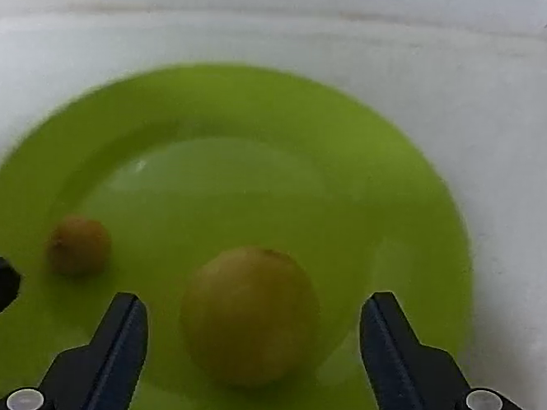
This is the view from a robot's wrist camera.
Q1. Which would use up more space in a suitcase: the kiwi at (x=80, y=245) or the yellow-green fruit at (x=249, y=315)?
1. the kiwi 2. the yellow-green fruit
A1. 2. the yellow-green fruit

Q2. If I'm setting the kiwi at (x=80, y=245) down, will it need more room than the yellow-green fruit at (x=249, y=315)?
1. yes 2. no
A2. 2. no

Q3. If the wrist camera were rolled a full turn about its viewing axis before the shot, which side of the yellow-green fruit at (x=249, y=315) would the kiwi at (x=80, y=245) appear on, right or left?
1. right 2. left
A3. 2. left

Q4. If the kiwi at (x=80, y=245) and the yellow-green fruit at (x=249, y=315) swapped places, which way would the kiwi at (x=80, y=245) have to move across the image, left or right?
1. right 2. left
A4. 1. right

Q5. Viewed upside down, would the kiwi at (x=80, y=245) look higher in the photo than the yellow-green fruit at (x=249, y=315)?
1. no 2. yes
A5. 1. no

